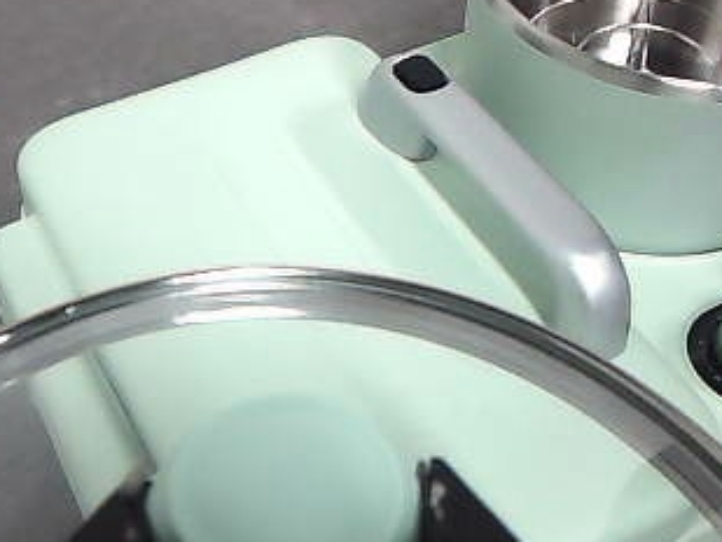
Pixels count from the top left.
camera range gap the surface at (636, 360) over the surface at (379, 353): 16 cm
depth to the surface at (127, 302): 19 cm
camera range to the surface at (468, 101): 38 cm
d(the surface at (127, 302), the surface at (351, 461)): 9 cm
